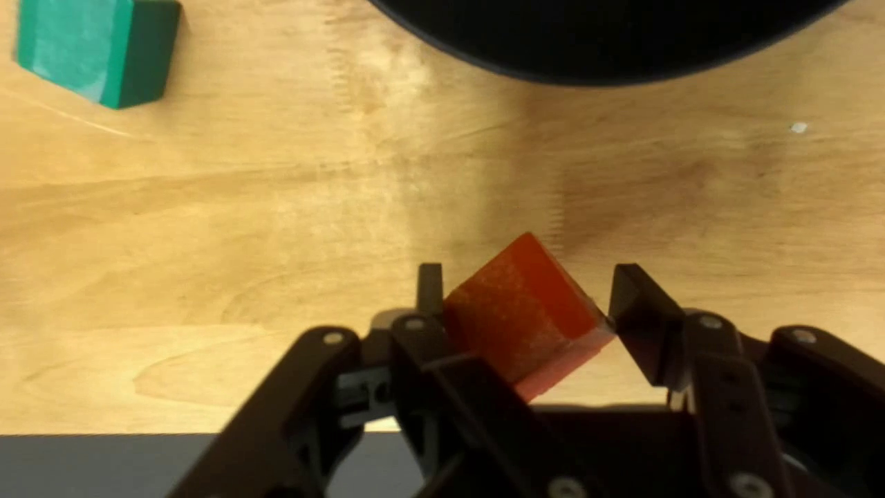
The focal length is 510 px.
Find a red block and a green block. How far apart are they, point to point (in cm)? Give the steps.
Red block: at (523, 319), depth ≈ 13.6 cm
Green block: at (97, 43), depth ≈ 17.0 cm
Gap across the image ≈ 16.3 cm
Depth gap = 17.0 - 13.6 = 3.4 cm
Distance = sqrt(gap across the image^2 + depth gap^2) = sqrt(16.3^2 + 3.4^2) = 16.7 cm
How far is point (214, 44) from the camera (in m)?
0.19
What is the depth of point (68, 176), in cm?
22.4
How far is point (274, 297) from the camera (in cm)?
24.1
